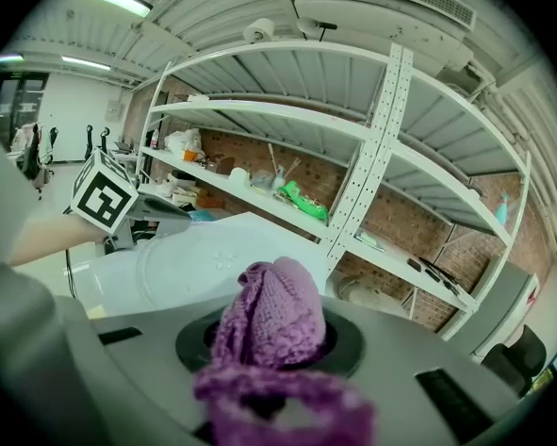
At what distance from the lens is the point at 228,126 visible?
1176mm

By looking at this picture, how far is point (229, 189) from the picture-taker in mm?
684

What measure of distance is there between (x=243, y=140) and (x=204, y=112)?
509 millimetres

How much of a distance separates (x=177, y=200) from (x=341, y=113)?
1569 millimetres

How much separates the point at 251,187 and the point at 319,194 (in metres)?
0.645

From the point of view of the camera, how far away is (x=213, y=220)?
104.3 cm

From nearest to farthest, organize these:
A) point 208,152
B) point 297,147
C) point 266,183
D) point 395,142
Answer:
point 395,142 < point 266,183 < point 297,147 < point 208,152

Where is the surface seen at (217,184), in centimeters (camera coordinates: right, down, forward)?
(-32.6, -20.6, 70.5)

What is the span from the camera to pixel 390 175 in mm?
793

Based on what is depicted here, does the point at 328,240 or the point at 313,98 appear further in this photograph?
the point at 313,98

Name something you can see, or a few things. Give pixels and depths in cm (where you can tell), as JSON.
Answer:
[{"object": "cloth", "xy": [274, 316]}, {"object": "plate", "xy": [186, 259], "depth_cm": 19.0}]

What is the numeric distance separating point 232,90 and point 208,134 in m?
0.575

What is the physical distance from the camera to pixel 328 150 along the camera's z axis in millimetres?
920

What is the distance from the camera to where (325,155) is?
3.342 feet

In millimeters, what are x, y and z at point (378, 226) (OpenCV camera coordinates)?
(832, 34, 1055)

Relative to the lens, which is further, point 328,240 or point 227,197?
point 227,197

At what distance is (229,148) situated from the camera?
1.386 meters

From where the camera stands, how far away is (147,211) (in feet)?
0.556
